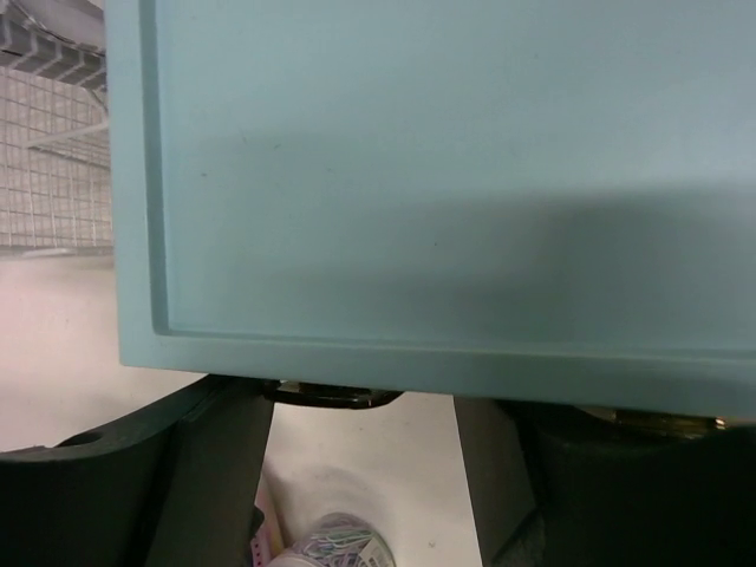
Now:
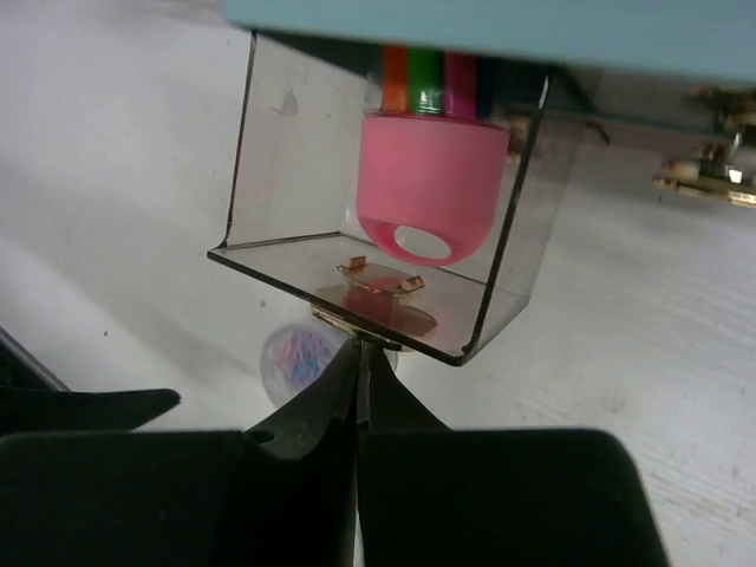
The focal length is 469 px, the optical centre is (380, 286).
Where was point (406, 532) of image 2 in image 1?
on the gripper
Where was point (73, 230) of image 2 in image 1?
hidden
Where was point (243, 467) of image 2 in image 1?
on the gripper
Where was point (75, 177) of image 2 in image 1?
[32, 434]
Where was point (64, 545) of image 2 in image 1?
on the gripper
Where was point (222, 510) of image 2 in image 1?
on the gripper
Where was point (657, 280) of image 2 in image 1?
hidden
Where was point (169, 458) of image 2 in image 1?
on the gripper
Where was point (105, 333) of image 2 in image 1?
out of view
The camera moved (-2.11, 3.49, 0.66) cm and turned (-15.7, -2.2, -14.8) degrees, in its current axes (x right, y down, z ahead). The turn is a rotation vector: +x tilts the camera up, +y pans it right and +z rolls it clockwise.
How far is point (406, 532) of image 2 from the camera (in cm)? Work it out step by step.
In image 1: it moves with the camera, so can't triangulate
Depth ≈ 3.0 cm
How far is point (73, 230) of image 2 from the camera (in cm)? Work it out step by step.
In image 1: hidden, so can't triangulate
Depth ≈ 43.4 cm
